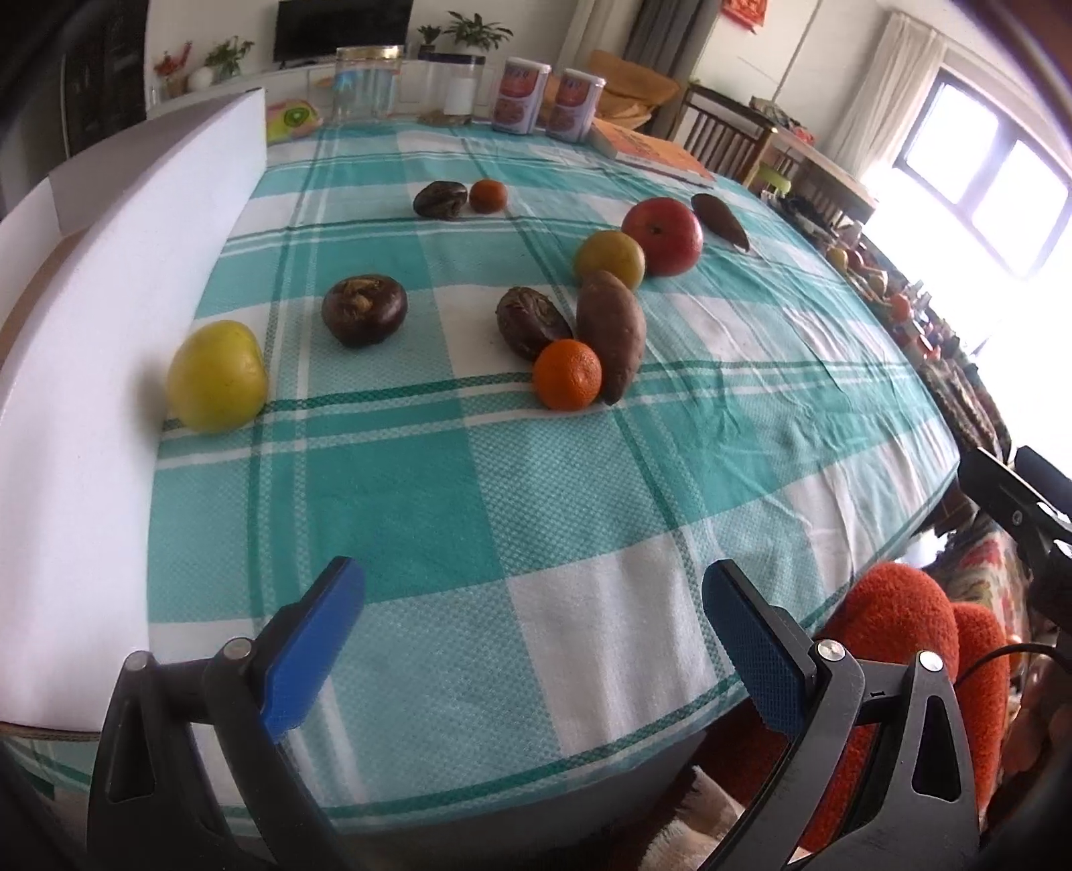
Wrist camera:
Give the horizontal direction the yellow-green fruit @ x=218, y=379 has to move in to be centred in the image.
Right
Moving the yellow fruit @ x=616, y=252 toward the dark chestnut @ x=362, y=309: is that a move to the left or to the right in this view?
Left
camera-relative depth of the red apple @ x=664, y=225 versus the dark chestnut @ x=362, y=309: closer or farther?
Farther
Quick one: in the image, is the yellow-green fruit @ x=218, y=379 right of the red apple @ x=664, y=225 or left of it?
Left
